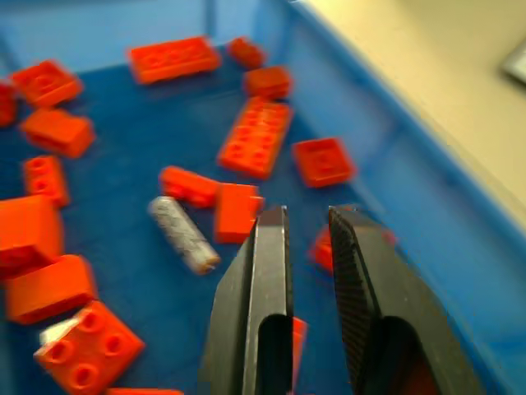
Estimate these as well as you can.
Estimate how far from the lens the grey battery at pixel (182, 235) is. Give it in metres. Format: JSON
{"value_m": 0.171}
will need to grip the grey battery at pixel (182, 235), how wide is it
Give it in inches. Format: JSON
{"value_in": 0.7}
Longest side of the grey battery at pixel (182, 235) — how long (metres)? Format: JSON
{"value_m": 0.050}
